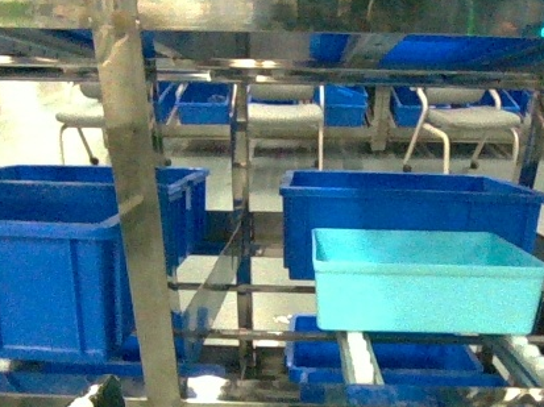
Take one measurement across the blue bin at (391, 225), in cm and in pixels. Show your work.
Actual span ~ 45.1 cm
Edge pixels: (283, 225), (536, 225)
Span in the image = 536 - 283 = 253 px
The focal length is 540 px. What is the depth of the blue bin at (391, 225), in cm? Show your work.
Distance = focal length * actual span / span in the image = 540 * 45.1 / 253 = 96.3 cm
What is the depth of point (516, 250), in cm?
82.5
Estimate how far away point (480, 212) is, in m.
0.944
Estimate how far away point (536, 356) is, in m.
0.694
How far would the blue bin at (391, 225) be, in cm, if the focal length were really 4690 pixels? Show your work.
Distance = focal length * actual span / span in the image = 4690 * 45.1 / 253 = 836.0 cm
